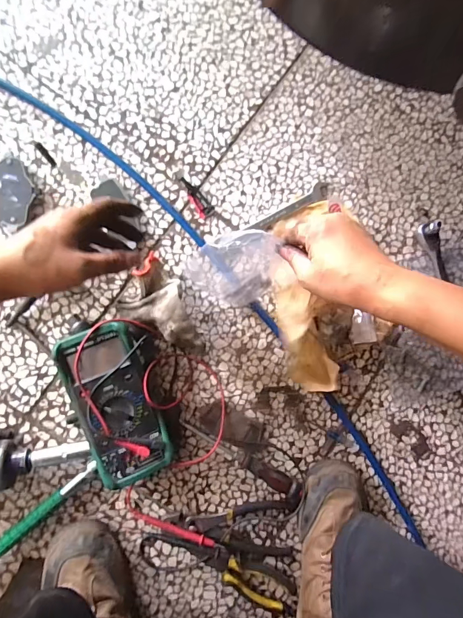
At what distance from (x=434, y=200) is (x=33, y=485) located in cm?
75.4

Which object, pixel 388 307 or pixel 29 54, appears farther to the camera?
pixel 29 54

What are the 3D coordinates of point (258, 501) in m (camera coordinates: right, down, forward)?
(0.040, 0.286, 0.553)

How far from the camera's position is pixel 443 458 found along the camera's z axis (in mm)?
601

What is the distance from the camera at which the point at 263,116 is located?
589 millimetres

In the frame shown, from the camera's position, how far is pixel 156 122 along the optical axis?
0.561 m

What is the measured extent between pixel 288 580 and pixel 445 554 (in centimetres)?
26.2

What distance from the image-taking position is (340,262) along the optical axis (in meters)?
0.329

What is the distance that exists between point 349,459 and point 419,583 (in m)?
0.250

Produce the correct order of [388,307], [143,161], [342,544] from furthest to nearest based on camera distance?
[143,161]
[342,544]
[388,307]

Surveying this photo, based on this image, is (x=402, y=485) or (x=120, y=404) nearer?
(x=120, y=404)

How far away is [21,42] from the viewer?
538 millimetres

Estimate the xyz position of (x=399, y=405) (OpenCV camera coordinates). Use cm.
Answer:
(26.9, 15.4, 59.4)

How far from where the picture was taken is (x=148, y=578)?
20.59 inches

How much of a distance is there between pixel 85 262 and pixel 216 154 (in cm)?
34.1

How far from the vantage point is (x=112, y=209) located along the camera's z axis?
0.363 meters

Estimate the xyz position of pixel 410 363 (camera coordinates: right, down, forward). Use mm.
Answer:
(289, 88, 598)

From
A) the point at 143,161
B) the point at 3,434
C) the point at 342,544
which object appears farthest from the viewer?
the point at 143,161

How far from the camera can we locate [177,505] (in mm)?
531

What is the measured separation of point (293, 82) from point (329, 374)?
18.31 inches

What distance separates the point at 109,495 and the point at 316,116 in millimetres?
658

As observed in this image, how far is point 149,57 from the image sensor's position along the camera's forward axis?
566 mm

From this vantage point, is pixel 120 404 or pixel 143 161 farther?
pixel 143 161
